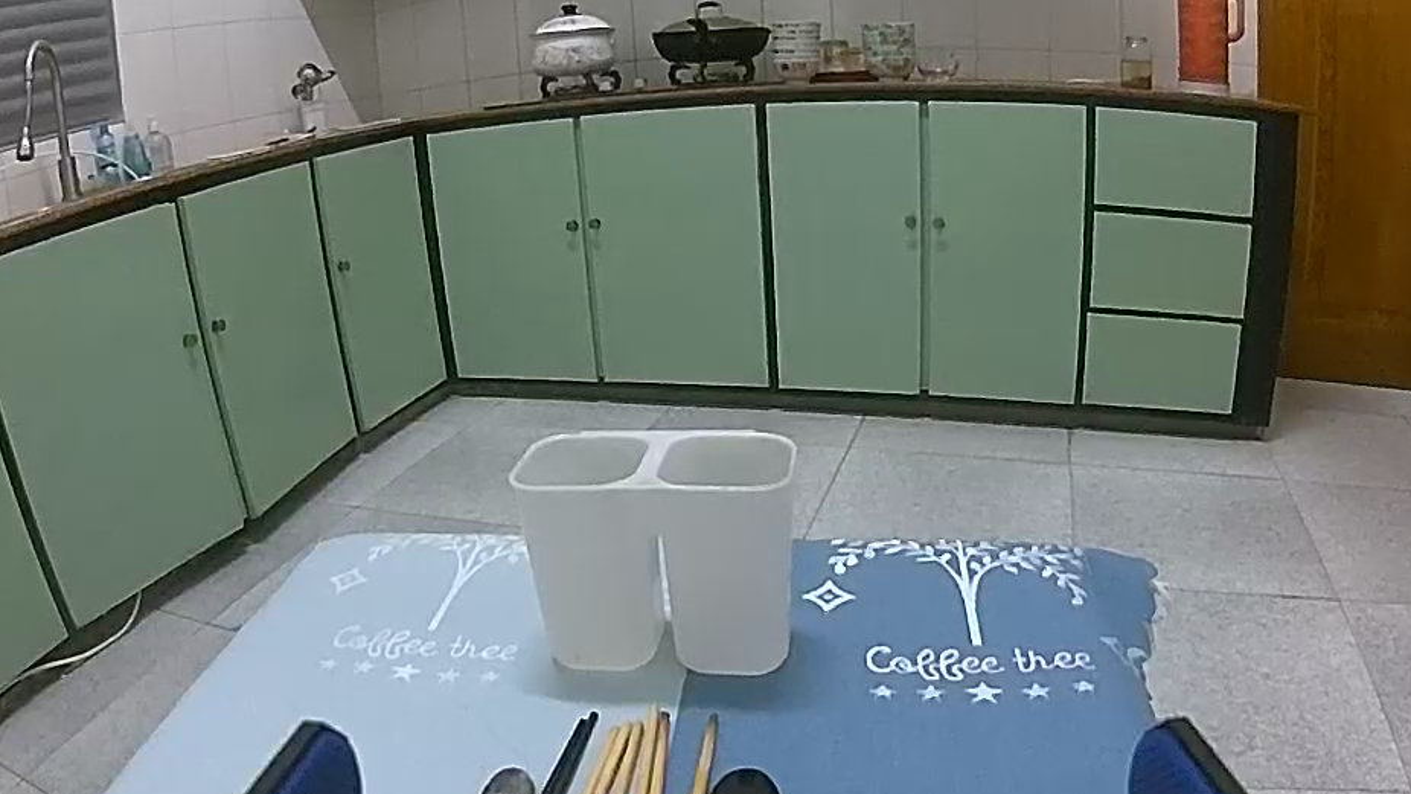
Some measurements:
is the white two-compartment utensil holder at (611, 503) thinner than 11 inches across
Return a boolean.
True
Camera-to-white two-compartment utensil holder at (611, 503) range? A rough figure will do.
19 inches.
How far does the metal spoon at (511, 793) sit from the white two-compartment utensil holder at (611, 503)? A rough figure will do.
6 inches.
